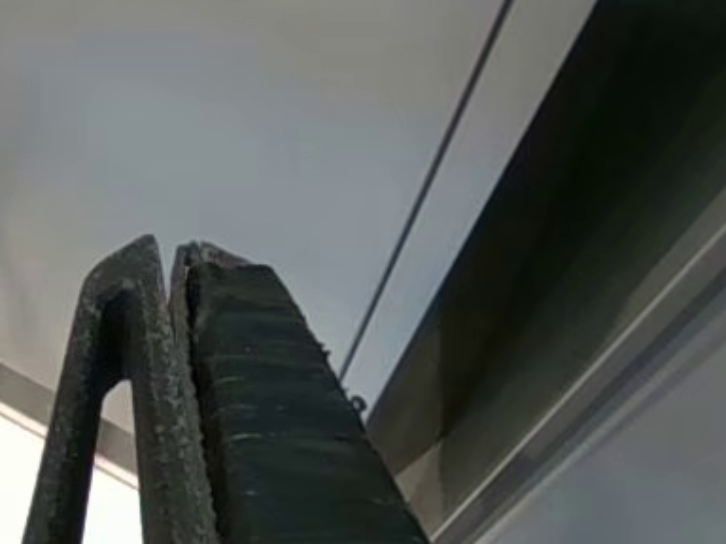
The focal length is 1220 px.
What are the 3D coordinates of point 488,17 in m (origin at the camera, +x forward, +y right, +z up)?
(0.339, 0.031, 0.067)

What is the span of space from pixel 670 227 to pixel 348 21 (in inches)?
4.15

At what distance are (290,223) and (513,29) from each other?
0.479 ft

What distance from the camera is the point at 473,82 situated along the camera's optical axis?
362 millimetres

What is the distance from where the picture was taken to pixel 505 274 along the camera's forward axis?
441 mm

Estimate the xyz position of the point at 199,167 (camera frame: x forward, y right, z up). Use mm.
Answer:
(452, -62, 39)

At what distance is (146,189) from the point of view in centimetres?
48.3

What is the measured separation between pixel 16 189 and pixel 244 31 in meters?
0.204

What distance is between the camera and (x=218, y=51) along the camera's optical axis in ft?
1.279

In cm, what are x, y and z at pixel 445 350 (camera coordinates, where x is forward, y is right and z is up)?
(48.8, 2.9, -3.1)

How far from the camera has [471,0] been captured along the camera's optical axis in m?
0.336

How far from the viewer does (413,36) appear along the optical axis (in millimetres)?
353

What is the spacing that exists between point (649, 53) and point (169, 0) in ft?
0.464

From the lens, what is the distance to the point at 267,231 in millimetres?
469

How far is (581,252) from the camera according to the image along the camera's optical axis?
393 millimetres

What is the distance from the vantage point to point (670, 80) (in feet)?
1.111

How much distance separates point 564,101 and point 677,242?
6.3 centimetres
